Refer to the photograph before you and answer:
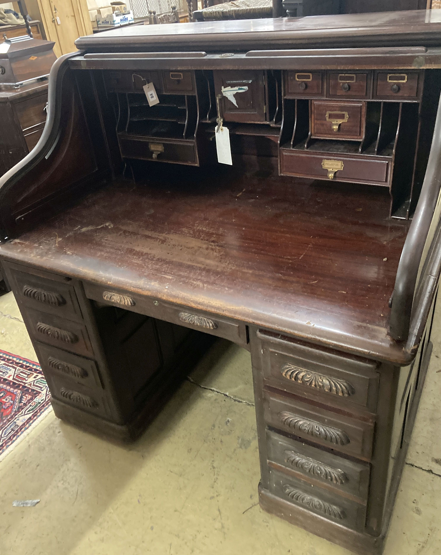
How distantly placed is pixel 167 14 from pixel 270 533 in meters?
6.76

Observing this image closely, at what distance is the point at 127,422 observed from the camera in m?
1.79

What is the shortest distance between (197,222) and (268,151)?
0.46 m

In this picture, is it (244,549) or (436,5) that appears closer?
(244,549)

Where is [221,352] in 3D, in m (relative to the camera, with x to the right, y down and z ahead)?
(0.01, 0.37, 2.28)

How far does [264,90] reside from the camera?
1.40 m

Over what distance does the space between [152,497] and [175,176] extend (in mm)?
1197

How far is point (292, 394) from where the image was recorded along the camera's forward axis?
4.00 feet

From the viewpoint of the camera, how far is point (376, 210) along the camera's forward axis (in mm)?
1442

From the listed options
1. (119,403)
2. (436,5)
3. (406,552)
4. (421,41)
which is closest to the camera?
(421,41)

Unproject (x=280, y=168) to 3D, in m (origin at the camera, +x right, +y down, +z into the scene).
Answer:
(0.19, -0.35, 1.47)

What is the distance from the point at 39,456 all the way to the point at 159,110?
142 cm

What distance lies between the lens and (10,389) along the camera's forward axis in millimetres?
2158

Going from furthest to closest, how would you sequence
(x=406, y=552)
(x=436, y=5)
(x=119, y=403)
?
(x=436, y=5)
(x=119, y=403)
(x=406, y=552)

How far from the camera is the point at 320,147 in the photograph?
1.41m

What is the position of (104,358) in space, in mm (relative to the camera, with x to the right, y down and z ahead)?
(-406, 281, 1617)

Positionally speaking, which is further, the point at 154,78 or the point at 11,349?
the point at 11,349

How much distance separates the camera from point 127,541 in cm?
152

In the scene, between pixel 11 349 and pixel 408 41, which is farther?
pixel 11 349

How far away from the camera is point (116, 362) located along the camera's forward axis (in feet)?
5.52

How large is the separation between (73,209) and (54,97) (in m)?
0.38

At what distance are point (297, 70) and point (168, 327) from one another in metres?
1.12

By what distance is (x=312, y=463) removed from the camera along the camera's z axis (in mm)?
1301
